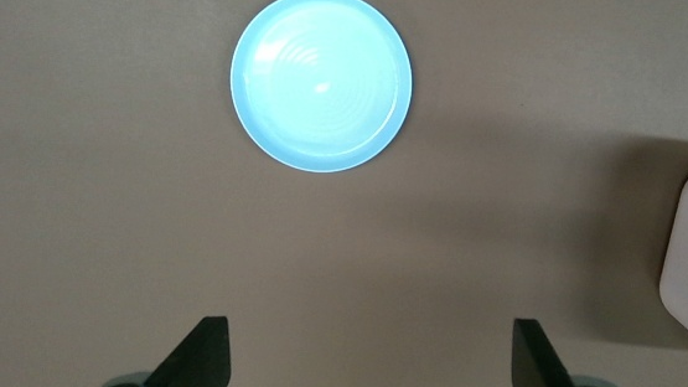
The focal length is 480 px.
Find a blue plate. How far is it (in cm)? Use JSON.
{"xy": [320, 81], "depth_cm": 50.6}
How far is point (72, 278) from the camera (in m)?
0.525
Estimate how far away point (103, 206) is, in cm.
51.5
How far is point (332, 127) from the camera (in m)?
0.516
